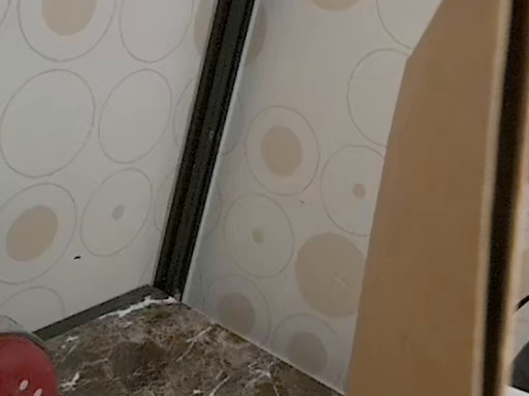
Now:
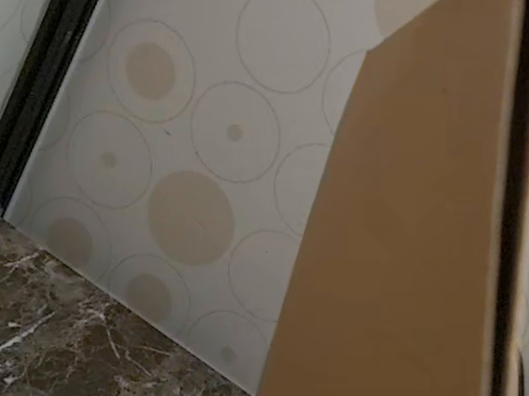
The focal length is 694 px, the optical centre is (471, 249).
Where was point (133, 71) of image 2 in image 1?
[267, 154]
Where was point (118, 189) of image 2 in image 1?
[268, 260]
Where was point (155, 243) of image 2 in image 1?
[306, 303]
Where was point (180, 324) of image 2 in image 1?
[337, 373]
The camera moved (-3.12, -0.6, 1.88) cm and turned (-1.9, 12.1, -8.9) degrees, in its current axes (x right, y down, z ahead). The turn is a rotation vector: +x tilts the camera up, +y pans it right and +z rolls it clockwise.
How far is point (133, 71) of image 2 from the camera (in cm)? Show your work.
In image 1: (267, 154)
Lens distortion: small, but non-square pixels can throw off triangulation
Depth by eye: about 78.0 cm
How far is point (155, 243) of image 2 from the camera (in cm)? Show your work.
In image 1: (306, 303)
Lens distortion: small
With the camera's turn undone = (306, 303) rotated by (1.9, -12.1, 8.9) degrees = (136, 243)
Parallax in x = 136 - 155 = -19 px
Pixels from centre = 136 - 471 = -335 px
Depth = (focal length * move right - pixels from centre * move ahead) / parallax = (694 * (-3.12) - (-335) * 1.88) / (-19) = (-2165.28 - (-629.8)) / (-19) = -1535.48 / (-19) = 80.8 cm
